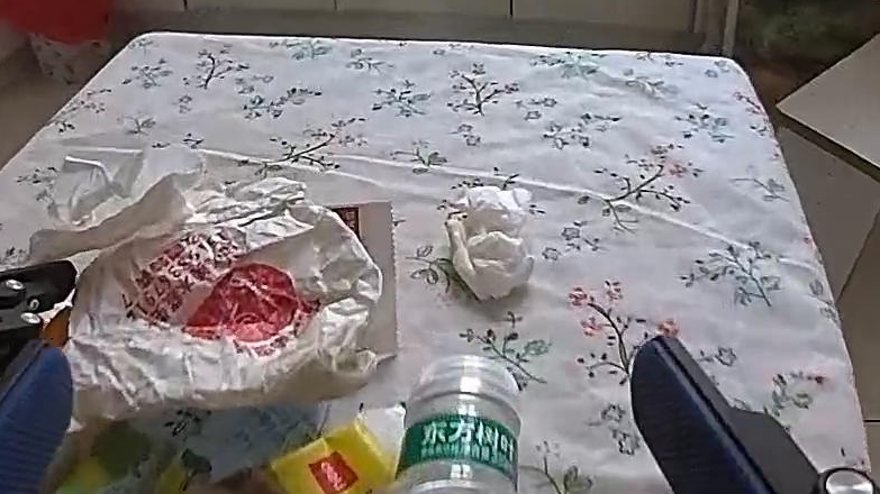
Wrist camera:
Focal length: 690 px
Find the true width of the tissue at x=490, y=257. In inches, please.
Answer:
Something like 1.4 inches.
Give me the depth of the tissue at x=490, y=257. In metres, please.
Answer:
Estimated at 0.314 metres.
